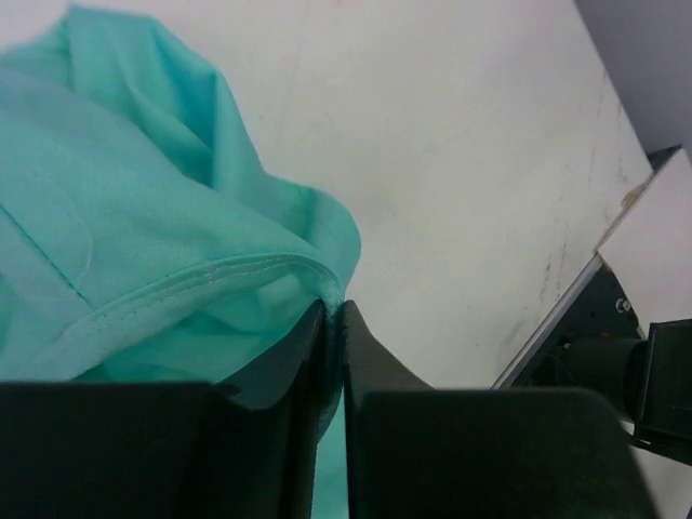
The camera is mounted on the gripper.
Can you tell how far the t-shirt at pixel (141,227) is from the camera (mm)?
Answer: About 163 mm.
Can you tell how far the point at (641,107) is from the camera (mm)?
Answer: About 465 mm.
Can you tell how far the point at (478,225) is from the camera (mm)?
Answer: About 335 mm.
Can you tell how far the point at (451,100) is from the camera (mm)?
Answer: About 330 mm.
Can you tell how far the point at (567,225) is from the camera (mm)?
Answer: About 385 mm.
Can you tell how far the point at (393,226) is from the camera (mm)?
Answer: About 299 mm.
